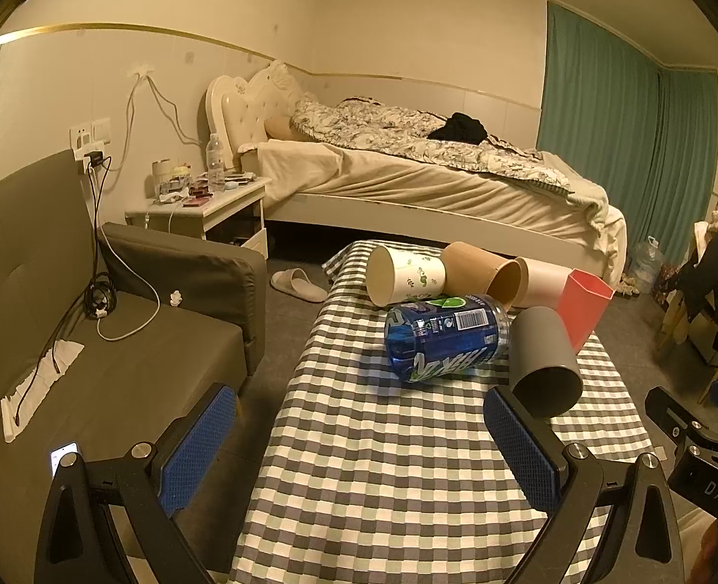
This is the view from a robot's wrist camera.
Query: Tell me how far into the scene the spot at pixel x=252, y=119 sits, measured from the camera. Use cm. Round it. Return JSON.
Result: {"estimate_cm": 131}
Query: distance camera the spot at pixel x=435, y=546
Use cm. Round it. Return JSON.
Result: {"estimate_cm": 14}
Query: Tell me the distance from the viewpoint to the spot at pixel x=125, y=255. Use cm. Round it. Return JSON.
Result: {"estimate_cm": 64}
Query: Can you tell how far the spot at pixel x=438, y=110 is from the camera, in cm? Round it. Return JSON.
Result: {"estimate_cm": 222}
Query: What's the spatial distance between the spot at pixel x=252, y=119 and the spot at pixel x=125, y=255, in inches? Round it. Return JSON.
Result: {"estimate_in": 41}
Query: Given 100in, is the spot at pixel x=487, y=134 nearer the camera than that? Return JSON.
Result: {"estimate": true}
